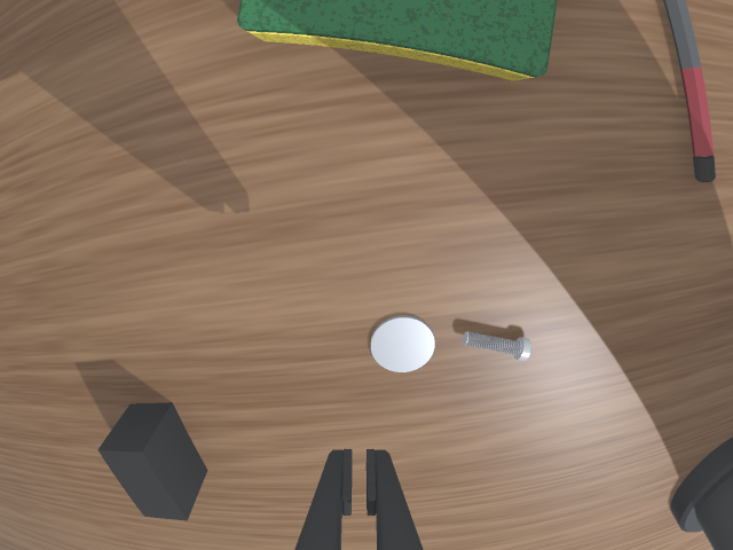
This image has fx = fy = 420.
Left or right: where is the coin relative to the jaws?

Right

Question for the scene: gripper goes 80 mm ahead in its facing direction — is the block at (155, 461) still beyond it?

Nope

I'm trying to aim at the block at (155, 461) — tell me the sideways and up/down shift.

90 mm left and 55 mm down

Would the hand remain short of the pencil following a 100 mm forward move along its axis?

Nope

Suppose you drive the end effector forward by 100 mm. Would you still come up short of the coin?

Nope

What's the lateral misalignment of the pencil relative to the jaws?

129 mm right

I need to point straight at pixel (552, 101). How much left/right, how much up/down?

68 mm right and 88 mm up

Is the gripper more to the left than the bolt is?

Yep

